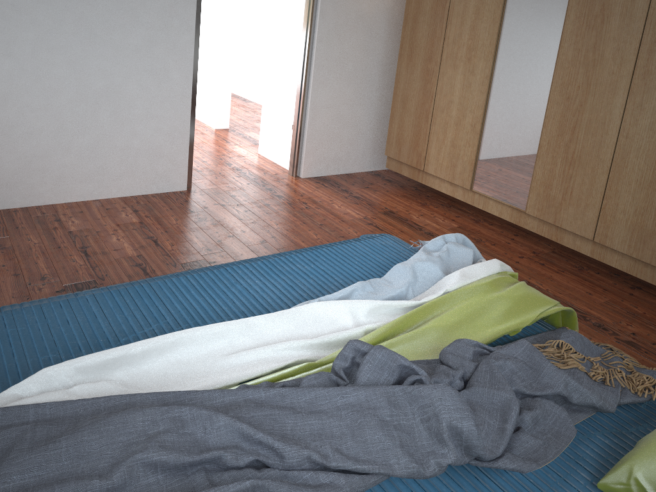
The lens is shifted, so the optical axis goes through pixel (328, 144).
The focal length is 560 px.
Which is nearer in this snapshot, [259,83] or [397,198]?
[397,198]

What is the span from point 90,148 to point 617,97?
300 centimetres

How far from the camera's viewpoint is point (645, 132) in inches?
112

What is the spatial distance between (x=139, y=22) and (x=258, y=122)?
2.91 meters

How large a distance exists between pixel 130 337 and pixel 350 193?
2594 millimetres

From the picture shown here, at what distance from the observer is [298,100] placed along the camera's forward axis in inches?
168

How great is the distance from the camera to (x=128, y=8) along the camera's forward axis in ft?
10.8

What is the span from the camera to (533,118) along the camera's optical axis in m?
3.37

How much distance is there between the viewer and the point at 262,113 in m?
4.84

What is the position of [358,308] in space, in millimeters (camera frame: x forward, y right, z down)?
(1807, 98, 530)

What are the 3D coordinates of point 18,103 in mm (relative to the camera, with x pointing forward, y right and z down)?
(3087, -1711, -227)

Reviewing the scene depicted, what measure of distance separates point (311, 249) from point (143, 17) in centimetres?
186

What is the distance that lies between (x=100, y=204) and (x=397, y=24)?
2.62 metres

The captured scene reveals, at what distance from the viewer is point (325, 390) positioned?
4.22 feet

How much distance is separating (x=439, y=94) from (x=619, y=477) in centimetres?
291

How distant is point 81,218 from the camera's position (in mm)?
3182

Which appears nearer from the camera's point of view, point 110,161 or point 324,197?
point 110,161

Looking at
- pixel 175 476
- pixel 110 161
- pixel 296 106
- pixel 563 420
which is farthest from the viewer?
pixel 296 106

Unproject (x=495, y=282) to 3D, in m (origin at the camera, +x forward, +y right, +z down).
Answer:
(2.07, 0.62, 0.51)

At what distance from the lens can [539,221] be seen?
134 inches

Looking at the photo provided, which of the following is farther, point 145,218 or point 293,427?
point 145,218

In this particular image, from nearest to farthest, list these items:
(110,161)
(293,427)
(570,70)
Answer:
(293,427)
(570,70)
(110,161)

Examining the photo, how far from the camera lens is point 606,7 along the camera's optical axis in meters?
2.96
